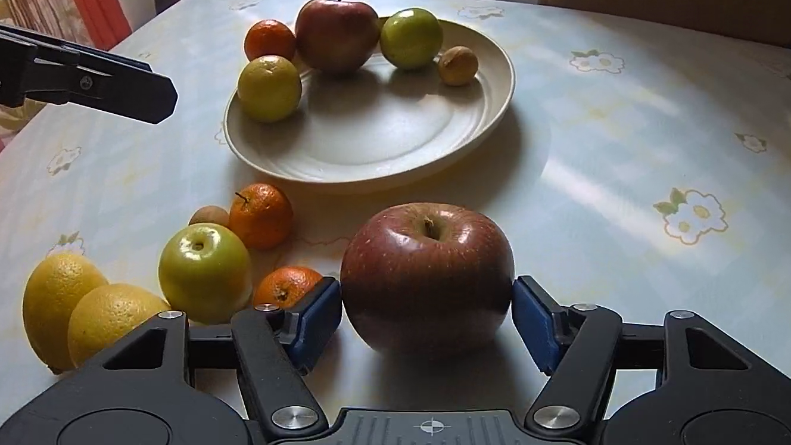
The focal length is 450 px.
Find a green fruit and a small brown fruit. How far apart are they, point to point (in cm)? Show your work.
Green fruit: at (411, 38), depth ≈ 30.7 cm
Small brown fruit: at (458, 65), depth ≈ 29.9 cm
Gap across the image ≈ 3.9 cm
Depth gap = 30.7 − 29.9 = 0.8 cm
Distance = √(gap across the image² + depth gap²) = √(3.9² + 0.8²) = 4.0 cm
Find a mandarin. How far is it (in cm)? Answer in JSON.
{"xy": [268, 40], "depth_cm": 29.6}
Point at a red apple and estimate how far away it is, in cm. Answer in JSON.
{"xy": [337, 34], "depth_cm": 30.2}
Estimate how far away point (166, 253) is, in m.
0.181
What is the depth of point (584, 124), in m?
0.279
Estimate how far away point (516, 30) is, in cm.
37.9
